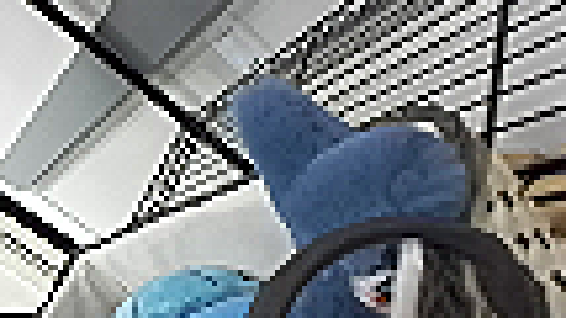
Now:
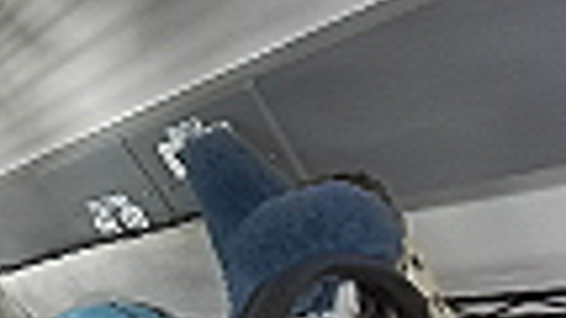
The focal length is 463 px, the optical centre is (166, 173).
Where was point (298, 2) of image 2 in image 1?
out of view
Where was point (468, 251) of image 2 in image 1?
out of view
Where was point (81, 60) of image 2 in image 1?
out of view
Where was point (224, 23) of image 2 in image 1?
out of view
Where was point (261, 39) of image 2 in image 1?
out of view
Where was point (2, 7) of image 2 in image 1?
out of view
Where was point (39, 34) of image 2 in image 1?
out of view
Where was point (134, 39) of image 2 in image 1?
out of view
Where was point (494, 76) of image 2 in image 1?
out of view
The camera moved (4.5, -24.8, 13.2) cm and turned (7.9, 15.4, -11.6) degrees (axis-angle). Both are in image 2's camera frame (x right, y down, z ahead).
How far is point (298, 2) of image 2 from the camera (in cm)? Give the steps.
Match in image 1: out of view, so can't triangulate
Estimated depth ≈ 29.6 cm
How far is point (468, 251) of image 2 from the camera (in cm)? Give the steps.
Match in image 1: out of view, so can't triangulate
Estimated depth ≈ 36.1 cm
